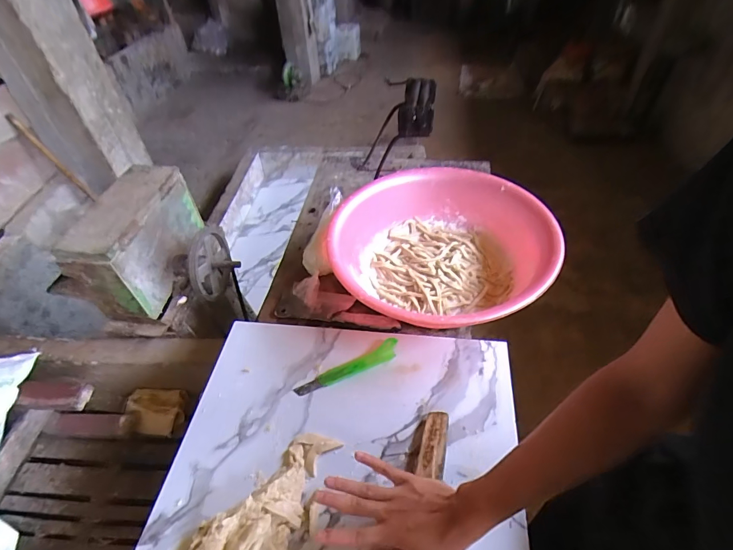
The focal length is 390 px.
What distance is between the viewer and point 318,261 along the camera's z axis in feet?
2.569

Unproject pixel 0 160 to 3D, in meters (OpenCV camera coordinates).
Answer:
(-1.319, -0.413, 1.412)

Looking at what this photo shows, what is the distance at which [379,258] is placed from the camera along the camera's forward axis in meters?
0.820

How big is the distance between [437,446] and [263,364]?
0.321m

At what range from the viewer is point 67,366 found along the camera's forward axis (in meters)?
0.992

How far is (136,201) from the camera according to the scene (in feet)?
3.047

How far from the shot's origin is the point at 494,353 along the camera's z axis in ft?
2.158

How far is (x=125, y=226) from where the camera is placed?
88.1 centimetres

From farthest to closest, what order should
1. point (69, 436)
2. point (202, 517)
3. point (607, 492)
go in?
point (69, 436) → point (202, 517) → point (607, 492)

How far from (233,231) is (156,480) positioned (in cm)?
141.2

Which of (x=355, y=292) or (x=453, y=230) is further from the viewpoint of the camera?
(x=453, y=230)

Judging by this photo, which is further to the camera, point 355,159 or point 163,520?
point 355,159

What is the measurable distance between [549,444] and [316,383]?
1.181 feet

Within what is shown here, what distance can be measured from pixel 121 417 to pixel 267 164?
72.23 inches

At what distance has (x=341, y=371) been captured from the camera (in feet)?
2.122

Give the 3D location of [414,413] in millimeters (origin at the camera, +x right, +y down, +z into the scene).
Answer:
(74, 213, 603)

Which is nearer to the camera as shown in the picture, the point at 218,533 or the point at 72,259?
the point at 218,533

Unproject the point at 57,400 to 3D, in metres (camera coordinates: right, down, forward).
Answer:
(-0.647, 0.262, 0.820)

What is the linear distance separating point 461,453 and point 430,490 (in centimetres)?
10.1

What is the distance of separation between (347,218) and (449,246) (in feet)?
0.729

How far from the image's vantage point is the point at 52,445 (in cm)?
99.3

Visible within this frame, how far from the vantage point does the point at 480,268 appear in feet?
2.599

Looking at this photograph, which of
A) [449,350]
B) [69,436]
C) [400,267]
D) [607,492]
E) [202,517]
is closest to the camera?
[607,492]
